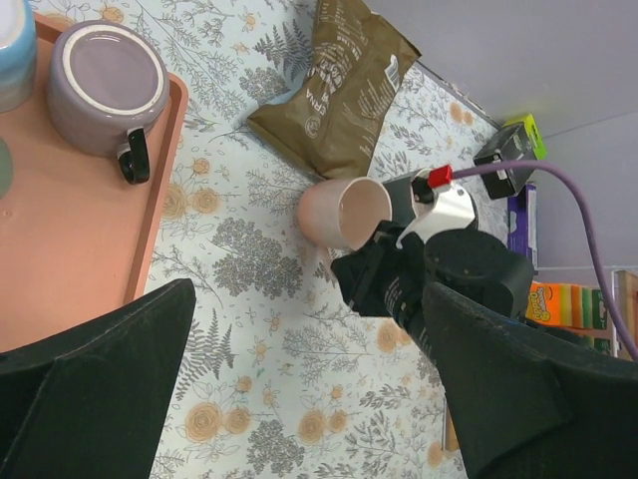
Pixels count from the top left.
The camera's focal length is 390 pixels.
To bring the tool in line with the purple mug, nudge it left.
